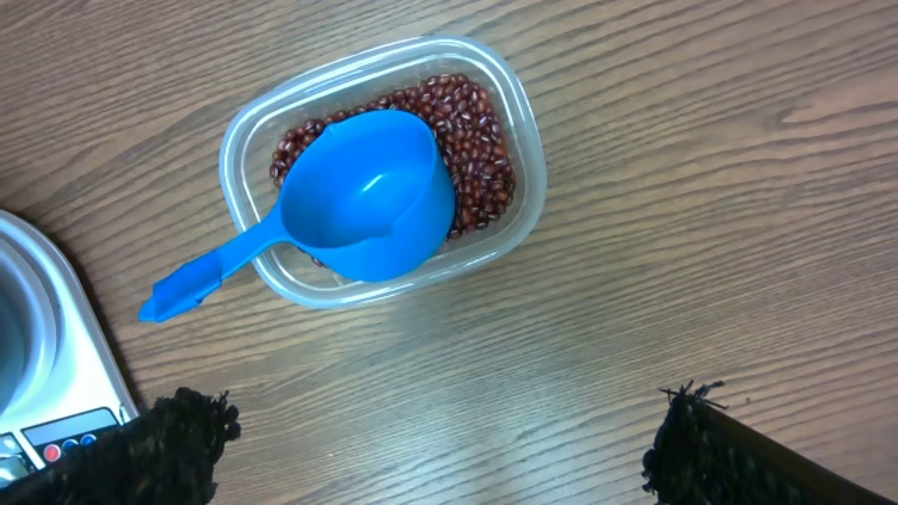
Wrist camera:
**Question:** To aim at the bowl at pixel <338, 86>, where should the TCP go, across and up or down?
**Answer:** Shift it 2.2 inches left and 2.0 inches up.

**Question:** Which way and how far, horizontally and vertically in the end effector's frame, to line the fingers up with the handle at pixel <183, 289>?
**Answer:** Go 5.1 inches left and 1.6 inches down.

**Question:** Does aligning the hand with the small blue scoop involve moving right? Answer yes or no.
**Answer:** no

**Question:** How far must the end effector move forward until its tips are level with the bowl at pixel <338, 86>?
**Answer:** 6.8 inches more.

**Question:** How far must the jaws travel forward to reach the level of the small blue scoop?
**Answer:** 7.1 inches from the fingertips.

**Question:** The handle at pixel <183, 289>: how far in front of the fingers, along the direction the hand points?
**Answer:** About 4.8 inches.

